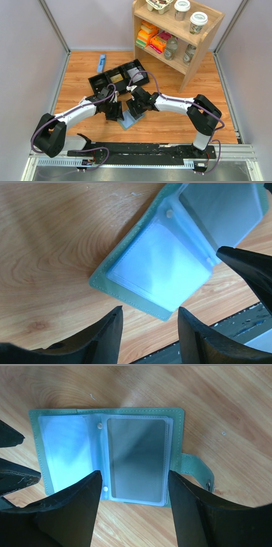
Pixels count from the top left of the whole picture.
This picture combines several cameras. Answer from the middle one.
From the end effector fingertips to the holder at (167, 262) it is 1.7 inches.
